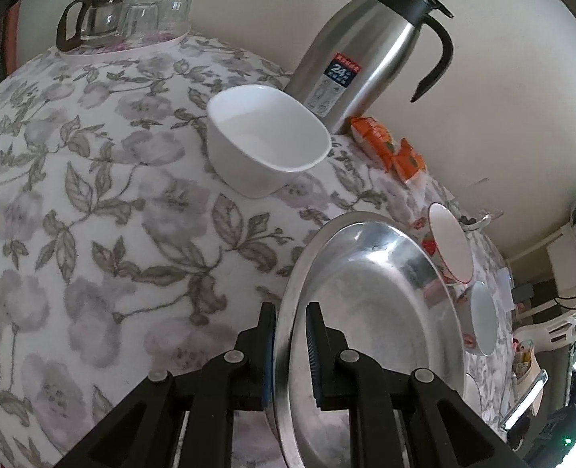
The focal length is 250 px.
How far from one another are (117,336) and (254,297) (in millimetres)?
112

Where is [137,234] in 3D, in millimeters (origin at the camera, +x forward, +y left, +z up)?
(168, 119, 1)

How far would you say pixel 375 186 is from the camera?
330 millimetres

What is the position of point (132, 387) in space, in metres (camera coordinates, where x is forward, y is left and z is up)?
(0.118, 0.107, -0.103)

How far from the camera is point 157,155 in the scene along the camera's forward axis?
0.20m

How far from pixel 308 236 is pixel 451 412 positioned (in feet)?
0.66

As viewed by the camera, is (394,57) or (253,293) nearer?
(253,293)

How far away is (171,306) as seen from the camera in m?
0.16

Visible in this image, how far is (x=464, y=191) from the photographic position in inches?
15.45

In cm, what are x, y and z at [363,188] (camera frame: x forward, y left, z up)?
(31.4, -10.0, 6.2)

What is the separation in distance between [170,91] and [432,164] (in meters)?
0.54

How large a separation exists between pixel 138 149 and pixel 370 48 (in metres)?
0.29

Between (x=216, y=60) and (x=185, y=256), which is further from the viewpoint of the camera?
(x=216, y=60)

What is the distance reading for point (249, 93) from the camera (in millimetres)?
218

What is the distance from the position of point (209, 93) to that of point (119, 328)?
0.952 feet

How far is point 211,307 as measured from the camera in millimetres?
171

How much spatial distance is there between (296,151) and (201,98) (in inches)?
5.82

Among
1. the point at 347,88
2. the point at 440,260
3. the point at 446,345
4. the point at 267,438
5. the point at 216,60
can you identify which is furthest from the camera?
the point at 216,60

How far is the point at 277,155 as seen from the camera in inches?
10.57

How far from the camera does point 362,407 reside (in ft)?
0.18

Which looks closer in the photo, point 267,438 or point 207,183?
point 267,438

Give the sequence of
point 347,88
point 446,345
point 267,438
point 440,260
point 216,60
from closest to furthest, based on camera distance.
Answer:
1. point 267,438
2. point 446,345
3. point 440,260
4. point 347,88
5. point 216,60

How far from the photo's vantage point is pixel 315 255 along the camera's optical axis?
131 mm
